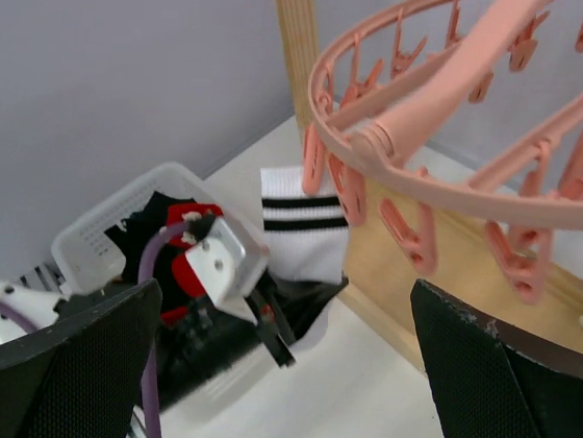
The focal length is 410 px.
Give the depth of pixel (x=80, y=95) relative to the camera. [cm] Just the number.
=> 68.9
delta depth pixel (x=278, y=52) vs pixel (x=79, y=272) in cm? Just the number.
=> 25.3
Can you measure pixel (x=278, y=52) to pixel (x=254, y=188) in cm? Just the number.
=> 32.5
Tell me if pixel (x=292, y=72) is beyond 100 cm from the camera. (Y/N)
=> N.
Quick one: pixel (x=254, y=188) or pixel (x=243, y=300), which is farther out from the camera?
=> pixel (x=254, y=188)
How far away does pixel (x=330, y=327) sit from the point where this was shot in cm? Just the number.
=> 61.8
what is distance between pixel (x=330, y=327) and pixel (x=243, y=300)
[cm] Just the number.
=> 35.8
